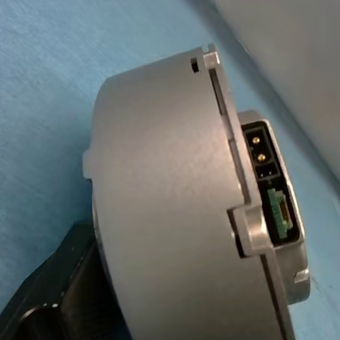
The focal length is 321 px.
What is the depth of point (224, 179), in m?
0.067
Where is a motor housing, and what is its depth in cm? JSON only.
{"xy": [167, 231], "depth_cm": 6.5}
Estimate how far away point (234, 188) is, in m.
0.067
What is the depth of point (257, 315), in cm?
6.5
